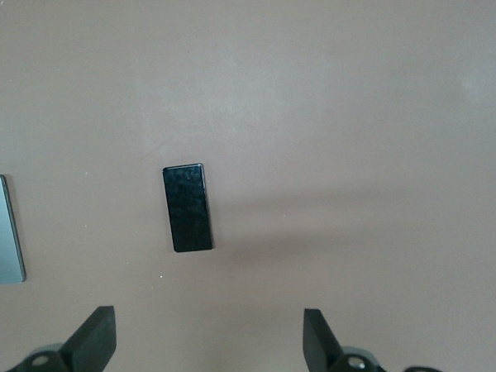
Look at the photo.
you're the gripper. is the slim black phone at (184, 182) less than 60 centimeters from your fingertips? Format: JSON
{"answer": true}
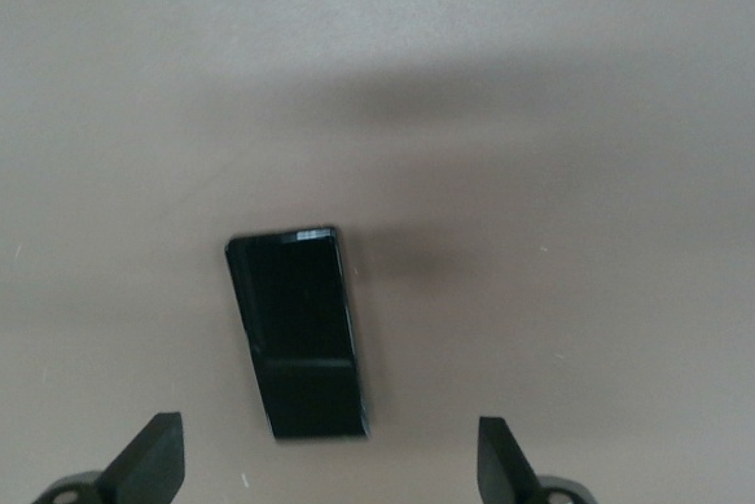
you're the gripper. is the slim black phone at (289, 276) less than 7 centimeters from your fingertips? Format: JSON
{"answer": false}
